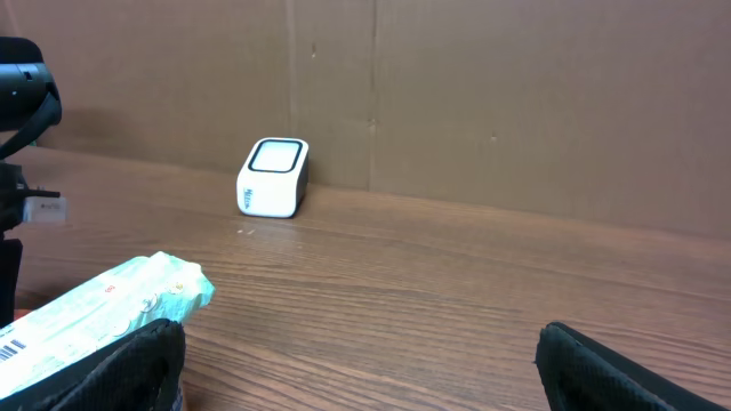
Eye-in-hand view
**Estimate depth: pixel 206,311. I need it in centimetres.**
~36.8 centimetres

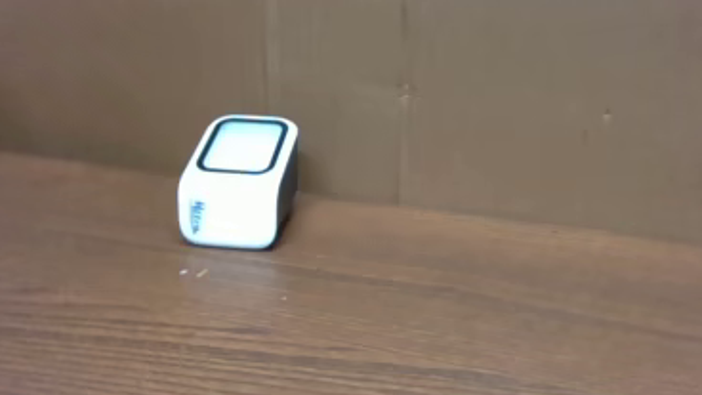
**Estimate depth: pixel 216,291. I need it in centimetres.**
~49.1 centimetres

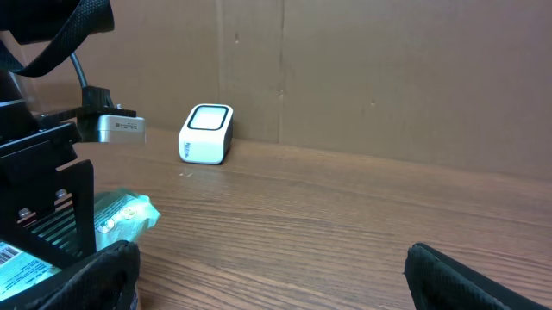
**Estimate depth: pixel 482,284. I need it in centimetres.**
~6.4 centimetres

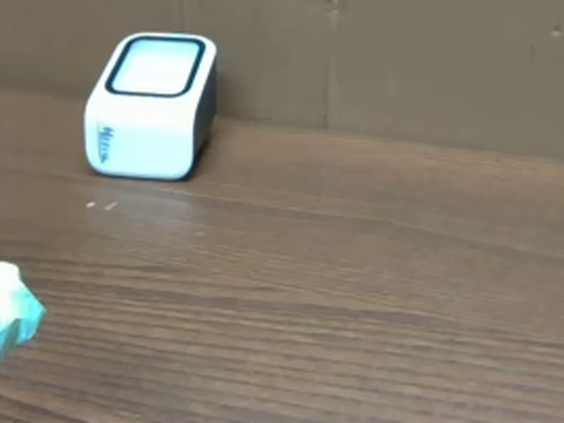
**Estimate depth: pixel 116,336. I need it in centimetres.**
~39.2 centimetres

